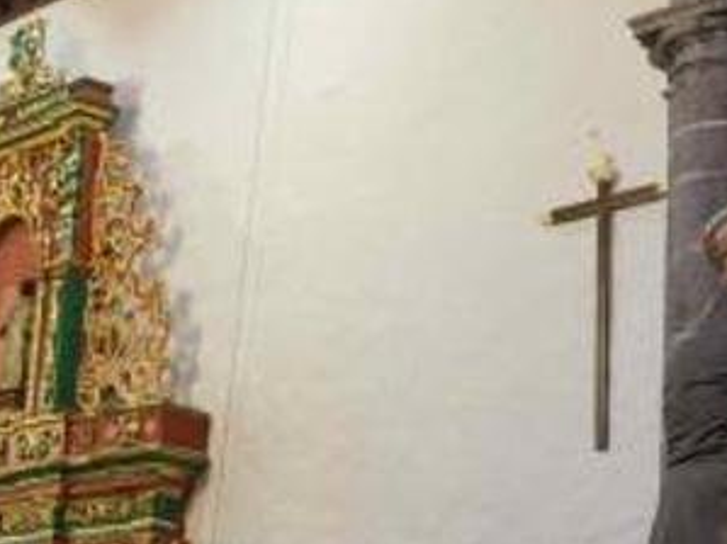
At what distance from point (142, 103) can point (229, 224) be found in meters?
1.30

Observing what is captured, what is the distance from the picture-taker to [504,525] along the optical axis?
9183 millimetres

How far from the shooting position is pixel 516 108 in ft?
32.0

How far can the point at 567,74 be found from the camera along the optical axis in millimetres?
9544

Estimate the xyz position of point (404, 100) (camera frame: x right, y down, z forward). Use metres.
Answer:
(0.21, -0.86, 10.41)

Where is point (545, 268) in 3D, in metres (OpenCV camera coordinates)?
(0.82, -0.01, 9.35)

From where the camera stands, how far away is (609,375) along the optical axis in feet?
28.9

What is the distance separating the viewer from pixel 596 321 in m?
8.92

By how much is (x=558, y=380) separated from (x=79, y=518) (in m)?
3.41

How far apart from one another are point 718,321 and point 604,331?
13.6 ft

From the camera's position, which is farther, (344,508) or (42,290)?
(42,290)

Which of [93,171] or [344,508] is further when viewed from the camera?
[93,171]

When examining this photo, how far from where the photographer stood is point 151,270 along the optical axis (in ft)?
38.6

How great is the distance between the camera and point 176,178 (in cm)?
1181

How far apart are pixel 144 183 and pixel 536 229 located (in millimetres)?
3300

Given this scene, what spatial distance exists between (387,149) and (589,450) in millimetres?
2215

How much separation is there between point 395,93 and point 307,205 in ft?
2.61

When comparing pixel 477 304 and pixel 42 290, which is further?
pixel 42 290

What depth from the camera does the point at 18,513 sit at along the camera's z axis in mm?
11698

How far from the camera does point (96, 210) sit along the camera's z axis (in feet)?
39.4

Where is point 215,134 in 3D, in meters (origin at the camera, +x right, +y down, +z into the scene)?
(-0.83, -0.77, 11.62)
